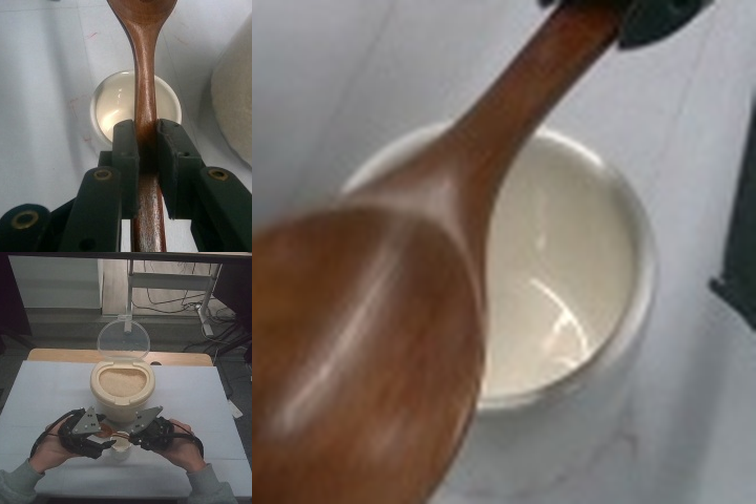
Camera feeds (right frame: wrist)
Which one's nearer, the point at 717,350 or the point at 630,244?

point at 630,244

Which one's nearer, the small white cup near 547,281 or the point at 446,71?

small white cup near 547,281

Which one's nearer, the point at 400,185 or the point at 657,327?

point at 400,185

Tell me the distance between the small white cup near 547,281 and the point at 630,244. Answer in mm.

52

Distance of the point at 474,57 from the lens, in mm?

297

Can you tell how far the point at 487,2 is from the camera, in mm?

306

